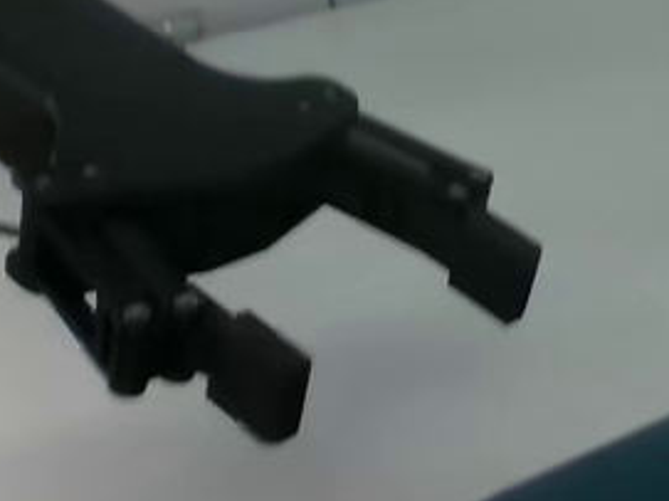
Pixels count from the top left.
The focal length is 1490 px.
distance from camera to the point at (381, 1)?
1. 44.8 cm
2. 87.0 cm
2
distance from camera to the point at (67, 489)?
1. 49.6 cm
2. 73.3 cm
1
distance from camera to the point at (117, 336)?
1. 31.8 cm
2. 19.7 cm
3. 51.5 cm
1
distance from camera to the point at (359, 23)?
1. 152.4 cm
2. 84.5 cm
2
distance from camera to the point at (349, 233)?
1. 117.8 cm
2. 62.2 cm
2
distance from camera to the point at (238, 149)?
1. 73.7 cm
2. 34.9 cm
2
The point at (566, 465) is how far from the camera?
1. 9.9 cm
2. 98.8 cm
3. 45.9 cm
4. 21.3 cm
3
